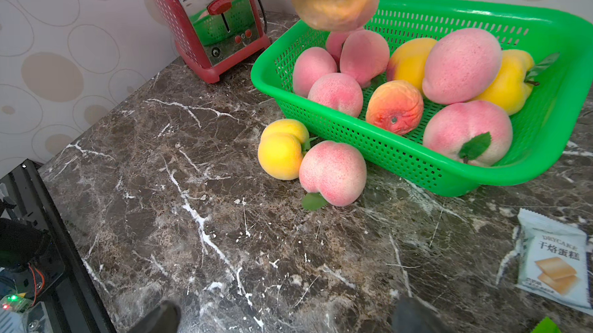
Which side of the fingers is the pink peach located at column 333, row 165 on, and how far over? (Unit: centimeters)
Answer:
5.0 centimeters right
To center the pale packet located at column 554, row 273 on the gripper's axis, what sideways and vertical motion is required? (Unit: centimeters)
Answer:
25.0 centimeters right / 8.1 centimeters down
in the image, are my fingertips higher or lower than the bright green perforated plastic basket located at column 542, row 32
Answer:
lower
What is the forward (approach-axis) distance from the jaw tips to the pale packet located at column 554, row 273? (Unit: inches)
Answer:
3.7 inches
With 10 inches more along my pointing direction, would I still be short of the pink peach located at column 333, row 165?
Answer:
no
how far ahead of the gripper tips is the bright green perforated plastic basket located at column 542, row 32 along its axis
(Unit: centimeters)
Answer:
26.7 centimeters
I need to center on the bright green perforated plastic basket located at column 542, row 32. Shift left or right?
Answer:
right
